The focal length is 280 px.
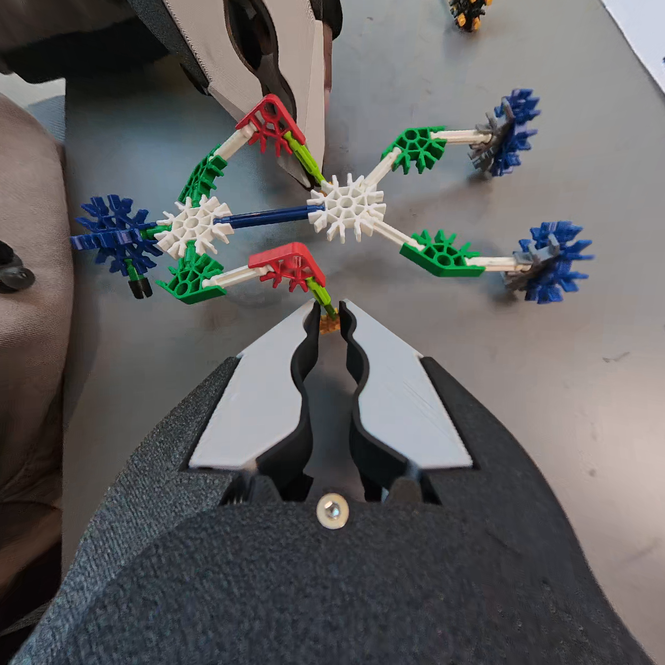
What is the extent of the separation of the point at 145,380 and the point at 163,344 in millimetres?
25

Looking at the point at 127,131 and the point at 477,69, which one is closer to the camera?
the point at 477,69

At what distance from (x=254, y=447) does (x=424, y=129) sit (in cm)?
16.5

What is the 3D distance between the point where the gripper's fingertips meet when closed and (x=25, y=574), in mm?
237

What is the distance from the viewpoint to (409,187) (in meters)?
0.175

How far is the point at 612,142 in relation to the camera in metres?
0.160

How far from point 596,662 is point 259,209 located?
0.215 meters

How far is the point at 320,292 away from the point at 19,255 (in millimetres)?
174

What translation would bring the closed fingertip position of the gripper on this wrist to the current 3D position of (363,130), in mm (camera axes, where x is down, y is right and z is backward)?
(-122, 21, -36)

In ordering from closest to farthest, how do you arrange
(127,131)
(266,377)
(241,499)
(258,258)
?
1. (241,499)
2. (266,377)
3. (258,258)
4. (127,131)

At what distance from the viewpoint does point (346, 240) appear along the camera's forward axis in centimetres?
17.4

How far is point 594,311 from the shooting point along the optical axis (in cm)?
14.3

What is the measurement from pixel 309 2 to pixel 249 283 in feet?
0.434

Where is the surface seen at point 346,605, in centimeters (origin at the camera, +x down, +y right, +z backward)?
(4.0, 0.2, -4.1)

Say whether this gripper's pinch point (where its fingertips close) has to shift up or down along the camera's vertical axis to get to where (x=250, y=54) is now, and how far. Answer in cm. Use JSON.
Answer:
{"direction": "up", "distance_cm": 14.0}

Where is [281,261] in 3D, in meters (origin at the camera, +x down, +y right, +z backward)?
(-0.029, -0.021, -0.113)

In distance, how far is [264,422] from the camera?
73 millimetres

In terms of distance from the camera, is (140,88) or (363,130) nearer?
(363,130)

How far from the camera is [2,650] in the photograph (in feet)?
0.500

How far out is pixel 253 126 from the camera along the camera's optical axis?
134 mm

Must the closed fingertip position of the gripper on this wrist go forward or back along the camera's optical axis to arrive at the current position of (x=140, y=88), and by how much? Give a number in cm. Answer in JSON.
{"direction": "forward", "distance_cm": 7.9}

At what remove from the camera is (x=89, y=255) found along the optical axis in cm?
20.4

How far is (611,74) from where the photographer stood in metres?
0.168

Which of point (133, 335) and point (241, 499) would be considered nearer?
point (241, 499)

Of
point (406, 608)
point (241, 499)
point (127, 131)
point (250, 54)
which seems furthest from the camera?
point (127, 131)

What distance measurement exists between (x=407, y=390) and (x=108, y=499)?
2.96 inches

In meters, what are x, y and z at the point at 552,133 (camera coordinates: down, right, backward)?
(-0.119, 0.132, -0.167)
